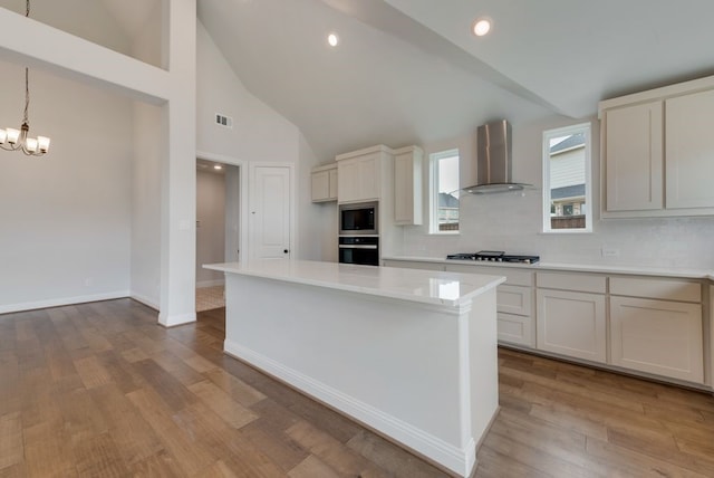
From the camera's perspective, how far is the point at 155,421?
1.86m

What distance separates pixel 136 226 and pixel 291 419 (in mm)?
4801

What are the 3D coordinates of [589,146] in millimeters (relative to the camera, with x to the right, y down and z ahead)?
(2360, -934, 3047)

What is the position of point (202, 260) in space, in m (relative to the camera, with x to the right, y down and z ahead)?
(-3.45, 0.49, 6.70)

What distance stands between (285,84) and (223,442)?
180 inches

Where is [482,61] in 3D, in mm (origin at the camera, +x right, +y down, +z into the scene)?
(974, -1373, 2332)

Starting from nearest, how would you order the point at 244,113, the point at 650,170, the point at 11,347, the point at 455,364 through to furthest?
1. the point at 455,364
2. the point at 650,170
3. the point at 11,347
4. the point at 244,113

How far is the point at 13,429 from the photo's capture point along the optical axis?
177cm

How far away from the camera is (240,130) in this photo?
16.2ft

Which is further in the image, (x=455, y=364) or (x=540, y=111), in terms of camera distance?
(x=540, y=111)

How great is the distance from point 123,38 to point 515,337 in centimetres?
742

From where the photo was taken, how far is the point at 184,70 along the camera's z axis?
3.83 m

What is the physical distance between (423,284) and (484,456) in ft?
3.09

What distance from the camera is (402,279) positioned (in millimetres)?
1816

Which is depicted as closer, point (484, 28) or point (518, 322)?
point (484, 28)

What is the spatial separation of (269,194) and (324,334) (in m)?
3.64

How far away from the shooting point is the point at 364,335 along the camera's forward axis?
6.02 ft

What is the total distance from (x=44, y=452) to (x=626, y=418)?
3.40 m

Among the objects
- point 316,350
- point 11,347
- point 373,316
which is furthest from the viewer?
point 11,347

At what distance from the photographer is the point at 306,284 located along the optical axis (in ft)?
6.59

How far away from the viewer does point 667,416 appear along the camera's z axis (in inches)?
77.0

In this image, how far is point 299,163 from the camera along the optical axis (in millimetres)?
5301

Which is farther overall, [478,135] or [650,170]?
[478,135]
